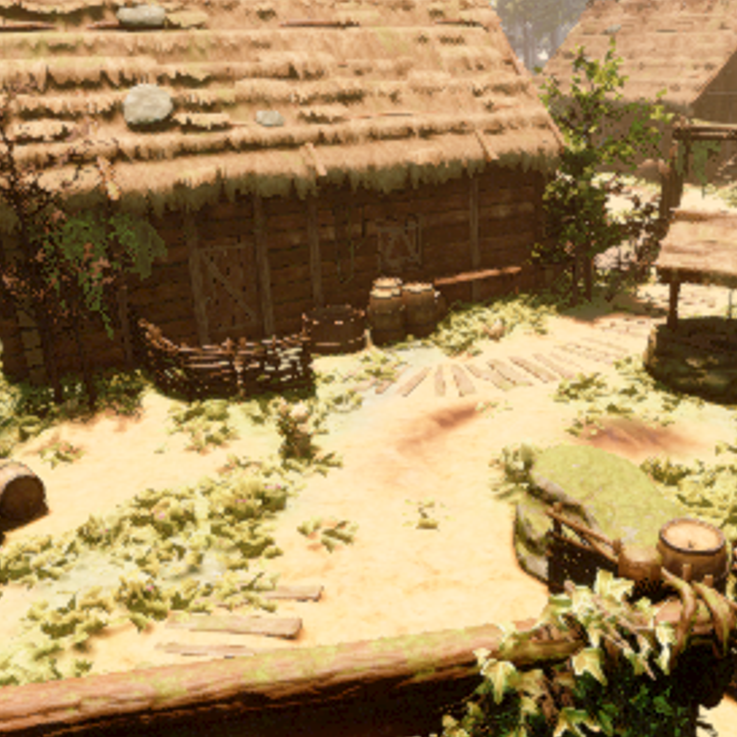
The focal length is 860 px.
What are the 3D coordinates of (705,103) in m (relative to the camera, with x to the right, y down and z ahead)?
(14.36, -11.18, 35.37)

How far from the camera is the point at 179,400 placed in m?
15.3

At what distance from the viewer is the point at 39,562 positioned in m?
10.7

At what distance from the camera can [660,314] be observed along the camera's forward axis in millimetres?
18894

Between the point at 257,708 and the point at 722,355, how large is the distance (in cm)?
1241

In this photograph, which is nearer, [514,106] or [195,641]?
[195,641]

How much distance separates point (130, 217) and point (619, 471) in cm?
1074

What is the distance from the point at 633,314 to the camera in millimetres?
19133

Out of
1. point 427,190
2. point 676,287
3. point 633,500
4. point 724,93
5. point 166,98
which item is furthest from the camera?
point 724,93

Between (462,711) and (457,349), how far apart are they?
13997 mm

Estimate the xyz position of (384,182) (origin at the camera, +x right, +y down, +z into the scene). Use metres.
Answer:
(0.43, -3.95, 18.40)

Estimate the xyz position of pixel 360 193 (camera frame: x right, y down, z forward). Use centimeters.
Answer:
(-9, -377, 1869)

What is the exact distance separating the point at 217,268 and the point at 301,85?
174 inches

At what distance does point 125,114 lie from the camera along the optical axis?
16.8 m

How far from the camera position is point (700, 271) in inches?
532

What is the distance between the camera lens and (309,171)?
1765 centimetres

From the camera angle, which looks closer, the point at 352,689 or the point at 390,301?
the point at 352,689

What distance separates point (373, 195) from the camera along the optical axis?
18.8 metres

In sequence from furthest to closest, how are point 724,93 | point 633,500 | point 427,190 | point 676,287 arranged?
1. point 724,93
2. point 427,190
3. point 676,287
4. point 633,500

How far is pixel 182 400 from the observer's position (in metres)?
15.3

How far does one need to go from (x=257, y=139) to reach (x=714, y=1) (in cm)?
2936

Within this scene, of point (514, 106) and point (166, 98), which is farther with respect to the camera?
point (514, 106)

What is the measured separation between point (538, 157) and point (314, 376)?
7.90 meters
